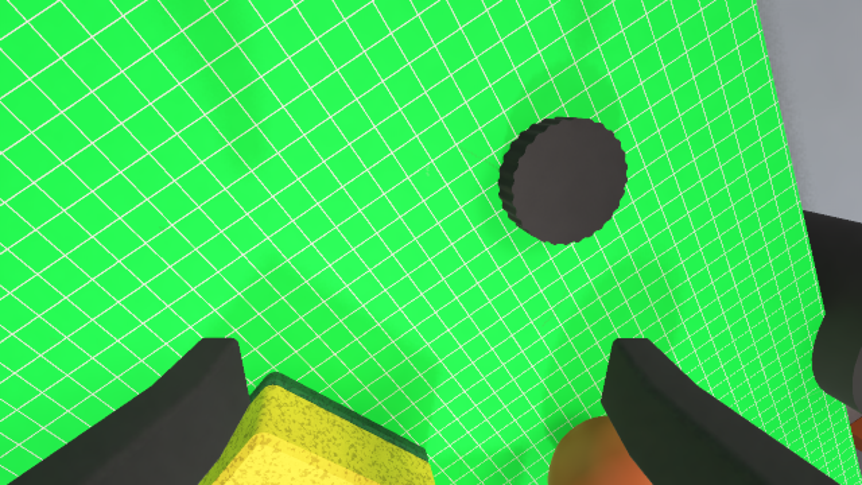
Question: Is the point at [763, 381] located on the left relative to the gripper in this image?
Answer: no

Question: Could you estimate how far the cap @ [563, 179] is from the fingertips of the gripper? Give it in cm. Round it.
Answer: It measures 7 centimeters.

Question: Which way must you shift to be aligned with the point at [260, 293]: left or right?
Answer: Pretty sure it's left.

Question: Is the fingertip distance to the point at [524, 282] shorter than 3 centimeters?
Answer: no

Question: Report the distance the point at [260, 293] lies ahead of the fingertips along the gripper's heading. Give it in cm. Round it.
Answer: 4 centimeters more.

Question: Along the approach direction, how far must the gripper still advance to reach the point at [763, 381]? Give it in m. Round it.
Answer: About 0.08 meters.

